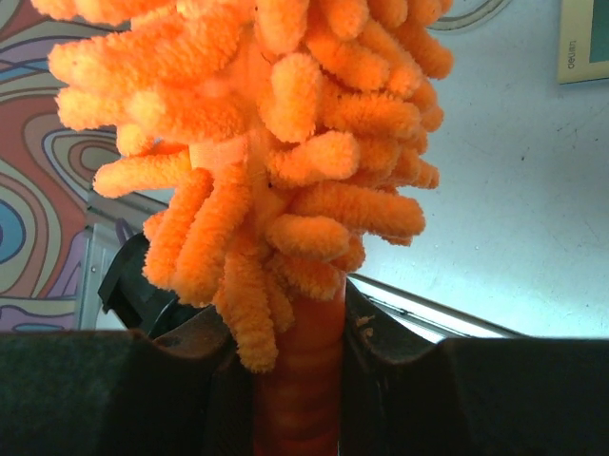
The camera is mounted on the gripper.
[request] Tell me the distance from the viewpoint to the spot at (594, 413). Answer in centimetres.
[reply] That's 3.0 centimetres.
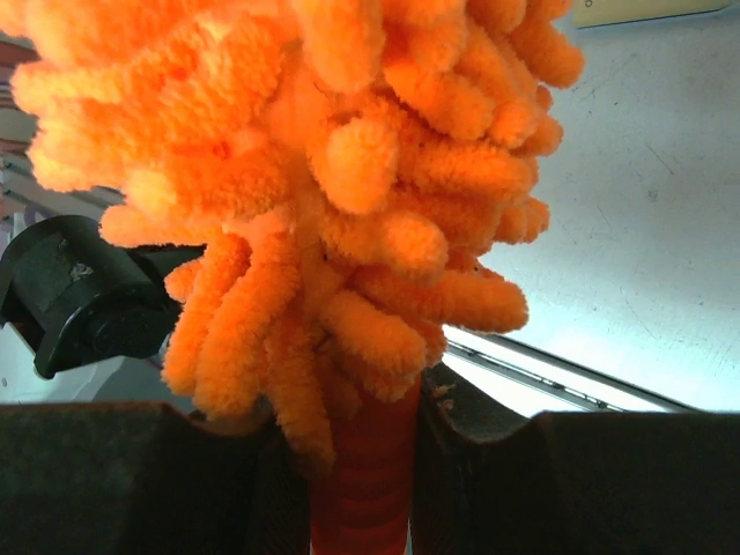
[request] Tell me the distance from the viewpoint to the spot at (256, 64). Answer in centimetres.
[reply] That's 6.1 centimetres.
